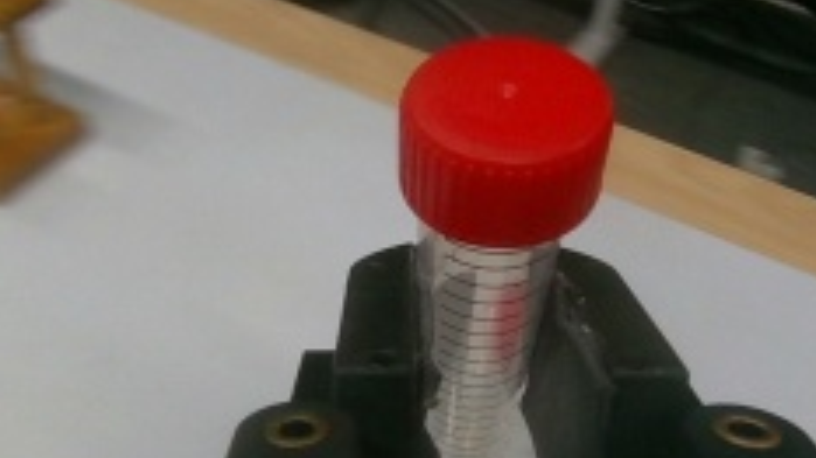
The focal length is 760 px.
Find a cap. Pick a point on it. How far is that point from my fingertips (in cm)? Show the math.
Where the fingertips would meet: at (461, 330), depth ~ 11.2 cm
Cap: at (509, 106), depth ~ 6.2 cm
Forward = object depth - fingertip depth = 6.2 - 11.2 = -5.0 cm
Right of the fingertips ~ 0.0 cm
Down from the fingertips ~ -2.2 cm
Total distance = sqrt(forward**2 + right**2 + down**2) = sqrt((-5.0)**2 + 0.0**2 + (-2.2)**2) = 5.5 cm
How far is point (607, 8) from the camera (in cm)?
164.6
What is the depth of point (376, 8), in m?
1.75
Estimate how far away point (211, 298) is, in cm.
34.2
